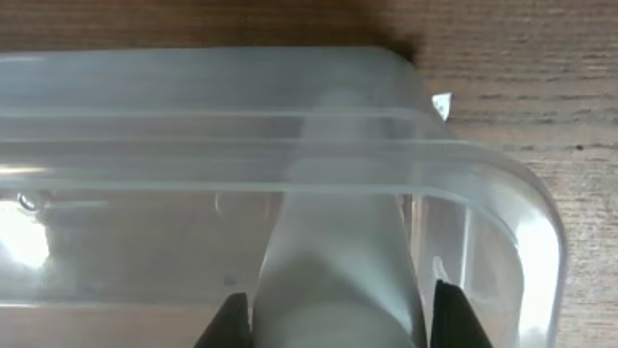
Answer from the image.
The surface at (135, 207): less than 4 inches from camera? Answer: no
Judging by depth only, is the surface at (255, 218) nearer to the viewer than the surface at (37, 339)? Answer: yes
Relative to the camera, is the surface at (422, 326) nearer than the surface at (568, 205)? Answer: yes
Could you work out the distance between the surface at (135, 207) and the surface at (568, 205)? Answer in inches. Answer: 6.4
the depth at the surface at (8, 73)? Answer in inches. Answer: 7.2
